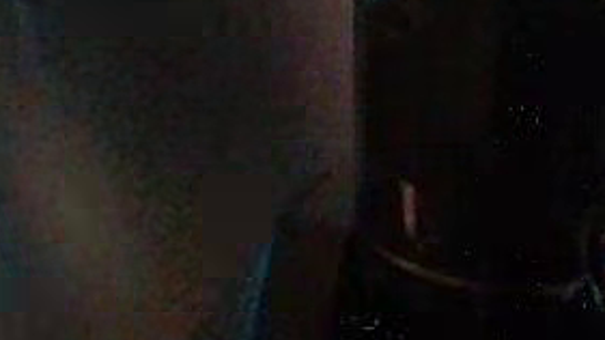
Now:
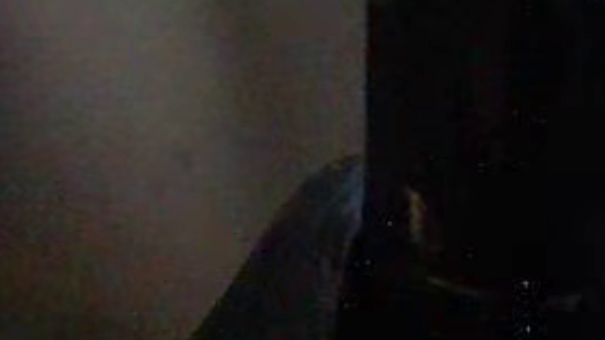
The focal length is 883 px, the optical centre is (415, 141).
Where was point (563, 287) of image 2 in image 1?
on the gripper
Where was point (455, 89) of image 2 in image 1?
on the gripper
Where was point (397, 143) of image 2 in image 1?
on the gripper
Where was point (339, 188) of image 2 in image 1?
on the gripper
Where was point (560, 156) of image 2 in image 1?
on the gripper
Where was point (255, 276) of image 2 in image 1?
on the gripper
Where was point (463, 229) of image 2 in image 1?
on the gripper
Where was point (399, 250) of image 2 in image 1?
on the gripper
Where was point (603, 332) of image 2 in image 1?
on the gripper
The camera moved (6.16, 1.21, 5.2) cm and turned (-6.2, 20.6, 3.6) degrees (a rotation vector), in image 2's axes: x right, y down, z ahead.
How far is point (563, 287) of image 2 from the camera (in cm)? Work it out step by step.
Match in image 1: it moves with the camera, so can't triangulate
Depth ≈ 6.4 cm
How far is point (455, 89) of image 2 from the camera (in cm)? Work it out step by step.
Match in image 1: it moves with the camera, so can't triangulate
Depth ≈ 6.1 cm
